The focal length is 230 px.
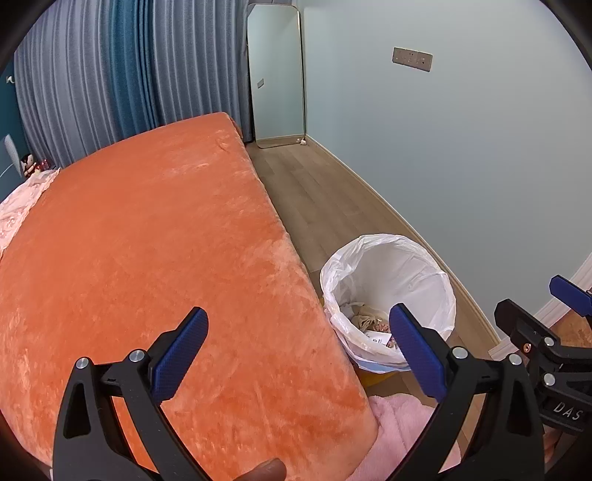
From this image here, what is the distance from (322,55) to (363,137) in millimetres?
816

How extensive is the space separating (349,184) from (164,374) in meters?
1.62

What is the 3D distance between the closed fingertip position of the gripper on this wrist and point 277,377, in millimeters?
222

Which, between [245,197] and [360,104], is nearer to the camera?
[245,197]

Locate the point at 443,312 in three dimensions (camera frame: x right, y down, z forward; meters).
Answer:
(0.271, 0.134, 0.344)

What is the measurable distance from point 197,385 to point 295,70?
225.9 centimetres

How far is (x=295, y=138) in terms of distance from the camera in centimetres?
207.6

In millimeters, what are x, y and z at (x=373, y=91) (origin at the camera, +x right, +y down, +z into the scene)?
(449, -871, 1067)

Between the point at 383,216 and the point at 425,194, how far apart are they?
1.165 feet

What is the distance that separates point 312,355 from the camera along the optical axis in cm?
30.9

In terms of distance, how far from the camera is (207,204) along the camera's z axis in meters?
0.56

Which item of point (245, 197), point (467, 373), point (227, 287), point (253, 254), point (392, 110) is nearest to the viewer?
point (467, 373)

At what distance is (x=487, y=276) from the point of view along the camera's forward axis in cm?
72.9

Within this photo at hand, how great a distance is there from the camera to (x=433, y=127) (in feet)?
2.66

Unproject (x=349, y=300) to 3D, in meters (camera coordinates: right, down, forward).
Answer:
(0.131, 0.148, 0.540)

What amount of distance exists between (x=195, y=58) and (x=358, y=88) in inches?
51.29

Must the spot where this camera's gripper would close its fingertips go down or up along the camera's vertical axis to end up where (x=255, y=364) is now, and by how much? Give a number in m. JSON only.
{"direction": "down", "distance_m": 0.147}

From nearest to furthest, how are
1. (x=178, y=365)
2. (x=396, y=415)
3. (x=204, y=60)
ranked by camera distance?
(x=178, y=365) → (x=396, y=415) → (x=204, y=60)

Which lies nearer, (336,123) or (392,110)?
(392,110)

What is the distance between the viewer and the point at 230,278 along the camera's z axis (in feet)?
1.34

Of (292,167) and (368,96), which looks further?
(292,167)

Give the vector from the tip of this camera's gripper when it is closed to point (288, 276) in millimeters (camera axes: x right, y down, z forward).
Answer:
(-15, 32, 287)

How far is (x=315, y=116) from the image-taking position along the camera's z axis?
5.942 feet

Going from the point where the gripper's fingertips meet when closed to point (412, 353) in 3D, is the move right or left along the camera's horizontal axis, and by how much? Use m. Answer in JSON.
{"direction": "right", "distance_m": 0.050}

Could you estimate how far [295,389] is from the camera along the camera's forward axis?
0.27 m

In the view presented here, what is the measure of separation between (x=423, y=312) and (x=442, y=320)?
0.294 feet

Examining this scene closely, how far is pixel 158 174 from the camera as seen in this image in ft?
2.30
